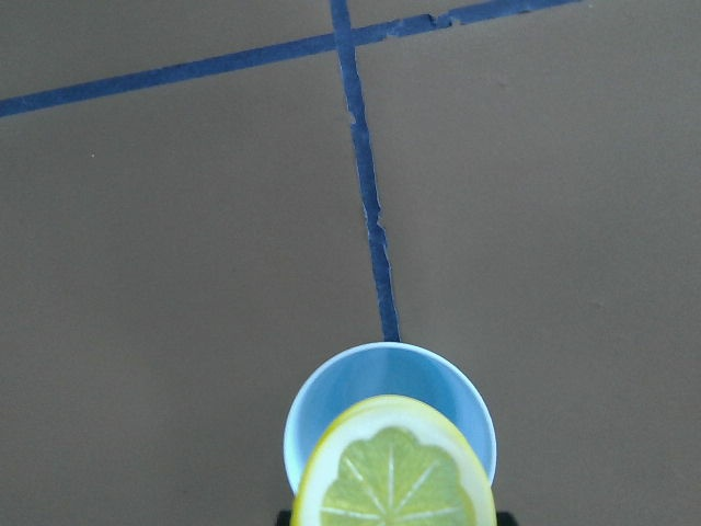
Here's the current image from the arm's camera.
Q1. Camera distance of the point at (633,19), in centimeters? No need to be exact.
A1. around 27 centimeters

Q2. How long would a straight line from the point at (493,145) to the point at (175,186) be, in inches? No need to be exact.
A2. around 7 inches

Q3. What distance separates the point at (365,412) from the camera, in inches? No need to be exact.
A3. around 6 inches

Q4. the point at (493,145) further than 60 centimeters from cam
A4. no

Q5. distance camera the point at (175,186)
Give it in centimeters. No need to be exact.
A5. around 28 centimeters

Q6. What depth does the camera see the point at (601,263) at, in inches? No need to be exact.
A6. around 10 inches

